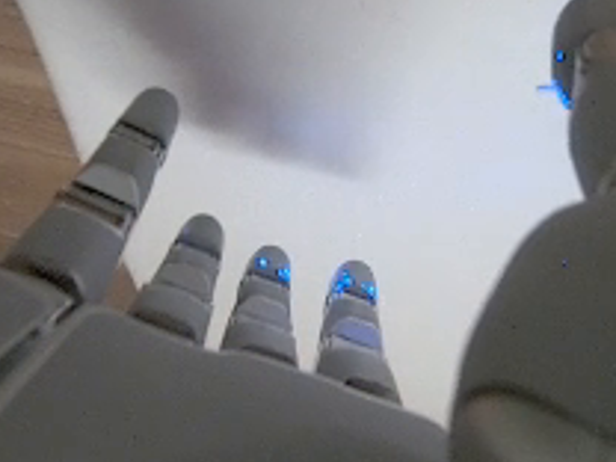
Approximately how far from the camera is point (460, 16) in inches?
6.89

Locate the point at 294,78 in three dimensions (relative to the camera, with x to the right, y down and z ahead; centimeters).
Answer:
(-0.4, -4.6, 21.1)

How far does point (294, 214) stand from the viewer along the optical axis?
0.281 m

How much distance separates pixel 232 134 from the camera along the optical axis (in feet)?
0.809

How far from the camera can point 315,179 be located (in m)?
0.255

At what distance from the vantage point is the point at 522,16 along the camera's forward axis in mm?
170

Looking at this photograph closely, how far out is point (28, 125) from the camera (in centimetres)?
29.9

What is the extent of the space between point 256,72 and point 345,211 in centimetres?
7.6

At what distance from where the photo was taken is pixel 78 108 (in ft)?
0.840

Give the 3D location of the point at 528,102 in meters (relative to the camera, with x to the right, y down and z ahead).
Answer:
(0.067, -0.036, 0.195)

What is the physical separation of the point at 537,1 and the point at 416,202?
0.099 m

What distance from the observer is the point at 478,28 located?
6.95 inches

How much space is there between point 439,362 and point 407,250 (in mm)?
118

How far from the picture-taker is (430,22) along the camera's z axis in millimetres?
179

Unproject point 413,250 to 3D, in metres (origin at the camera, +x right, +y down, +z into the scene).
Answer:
(0.046, 0.007, 0.283)
